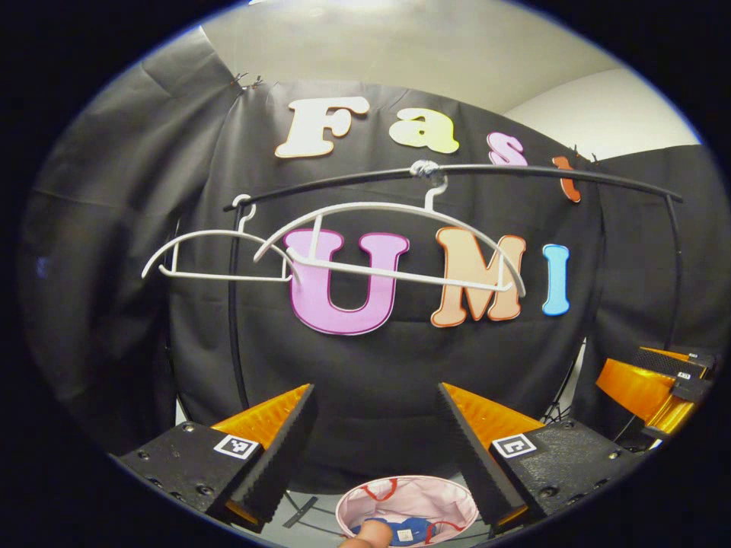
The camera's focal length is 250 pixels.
(1) How far do you reckon pixel (201,373) is from the black rail located at (467,169)?
[1] 514 millimetres [2] 832 millimetres
Solution: 2
(2) How far do you reckon pixel (288,120) is from pixel (197,272)?
[1] 318 millimetres [2] 597 millimetres
Solution: 2
(3) How far do you reckon pixel (192,263) is from pixel (517,208)?
[1] 138 millimetres [2] 1027 millimetres [3] 526 millimetres [4] 269 millimetres
Solution: 2
(4) How far do you reckon pixel (182,374) is from pixel (488,325)?
[1] 960 millimetres [2] 1496 millimetres [3] 616 millimetres
Solution: 1
(5) quick q: the black rail located at (467,169) farther from cam than pixel (517,208)?
[1] Yes [2] No
Solution: 2
